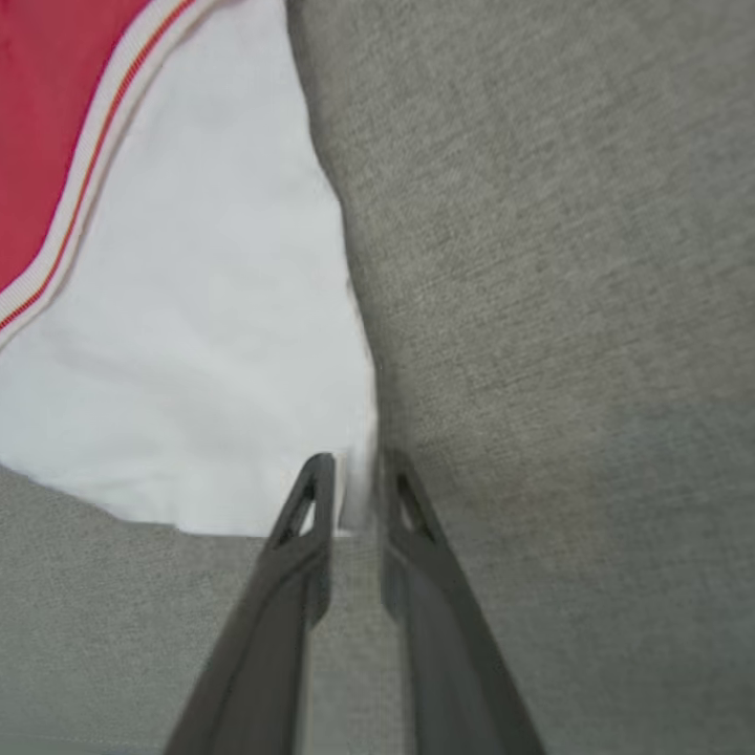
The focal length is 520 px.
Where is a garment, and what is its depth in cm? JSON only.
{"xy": [186, 375], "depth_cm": 14.7}
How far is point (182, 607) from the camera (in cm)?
15.7
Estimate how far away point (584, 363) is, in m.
0.100
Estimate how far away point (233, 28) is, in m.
0.125
